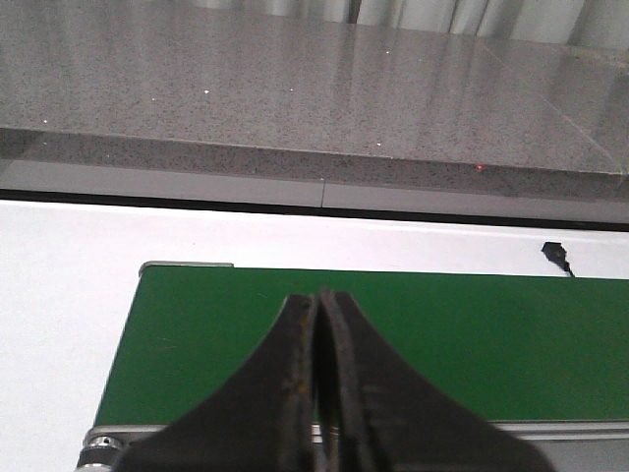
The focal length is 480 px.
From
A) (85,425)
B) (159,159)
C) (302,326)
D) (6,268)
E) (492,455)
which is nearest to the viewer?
(492,455)

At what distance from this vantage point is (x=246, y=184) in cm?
60.2

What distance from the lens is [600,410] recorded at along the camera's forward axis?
1.136 ft

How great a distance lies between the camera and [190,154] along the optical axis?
22.31 inches

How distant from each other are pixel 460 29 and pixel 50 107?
886 millimetres

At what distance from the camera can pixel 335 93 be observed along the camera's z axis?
28.62 inches

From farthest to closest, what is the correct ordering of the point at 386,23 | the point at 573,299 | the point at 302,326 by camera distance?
the point at 386,23
the point at 573,299
the point at 302,326

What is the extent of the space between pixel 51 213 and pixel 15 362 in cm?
21.7

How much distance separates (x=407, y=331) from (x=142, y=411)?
0.20m

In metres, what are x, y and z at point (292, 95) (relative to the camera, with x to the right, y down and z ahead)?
(-0.033, -0.172, 0.701)

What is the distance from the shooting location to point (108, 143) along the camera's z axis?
0.55 m

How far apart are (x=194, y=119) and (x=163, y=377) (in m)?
0.36

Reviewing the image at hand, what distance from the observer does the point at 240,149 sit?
56.5 centimetres

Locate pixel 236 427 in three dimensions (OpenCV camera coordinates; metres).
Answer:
(-0.010, 0.027, 0.062)

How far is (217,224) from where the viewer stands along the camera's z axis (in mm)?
591

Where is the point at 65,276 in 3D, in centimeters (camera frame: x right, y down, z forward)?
(-25.4, 6.4, 49.3)

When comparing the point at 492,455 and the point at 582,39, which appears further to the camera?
the point at 582,39

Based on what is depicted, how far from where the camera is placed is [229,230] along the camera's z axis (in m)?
0.58

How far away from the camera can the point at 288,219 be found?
0.62m

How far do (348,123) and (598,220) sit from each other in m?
0.37

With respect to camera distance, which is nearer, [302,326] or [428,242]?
[302,326]

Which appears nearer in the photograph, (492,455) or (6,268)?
(492,455)

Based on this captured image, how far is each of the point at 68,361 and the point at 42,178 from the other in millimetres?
268
